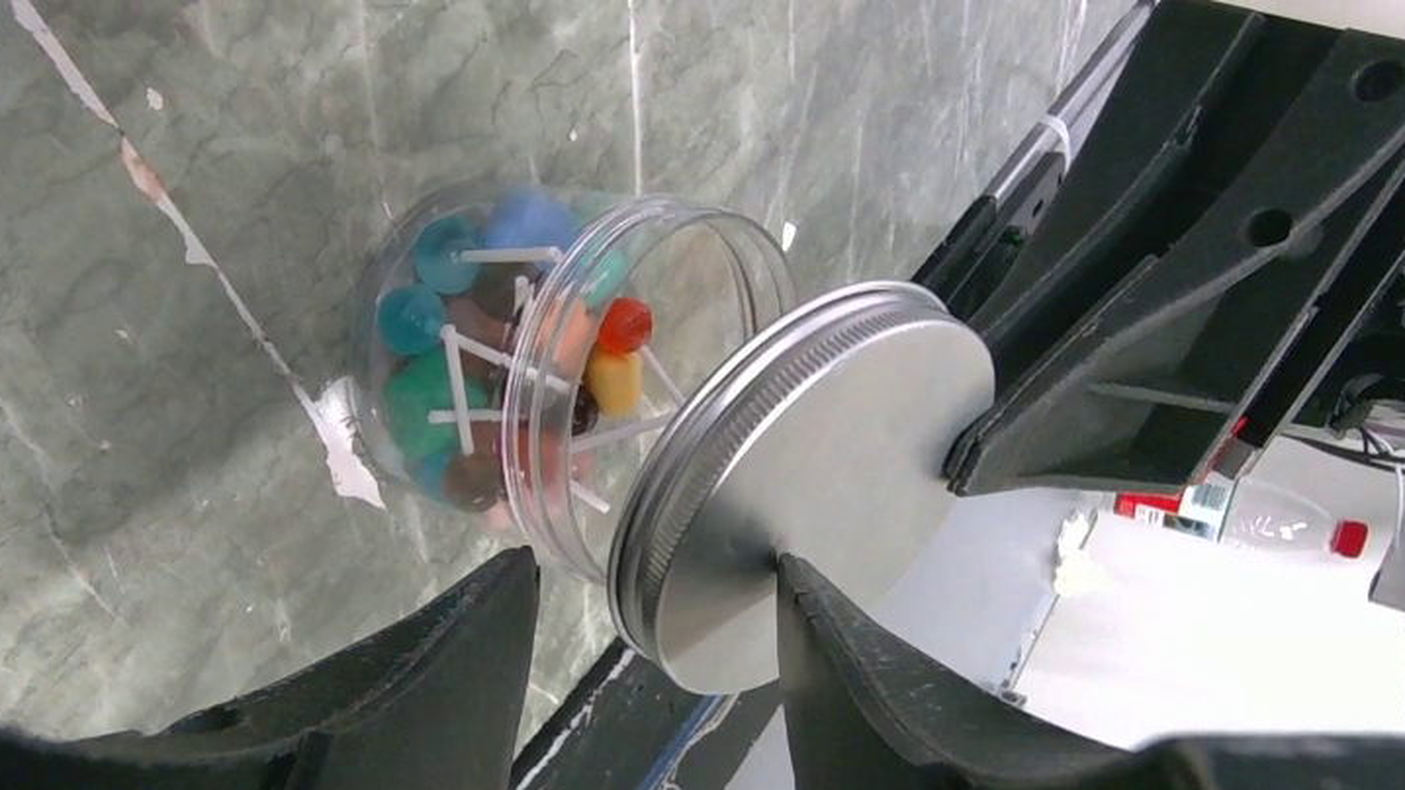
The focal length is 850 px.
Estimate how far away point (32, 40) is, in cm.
12.4
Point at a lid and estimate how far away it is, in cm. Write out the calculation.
Position in the image: (797, 454)
Edge pixels: (642, 650), (952, 317)
Apparent size = √((952 - 642)² + (650 - 317)²) = 455 px
Real size ≈ 7.4 cm
Distance = focal length · real size / apparent size = 850 · 7.4 / 455 = 13.8 cm
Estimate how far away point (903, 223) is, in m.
0.367
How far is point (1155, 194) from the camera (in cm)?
18.7
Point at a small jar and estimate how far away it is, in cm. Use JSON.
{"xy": [554, 302], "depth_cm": 14.6}
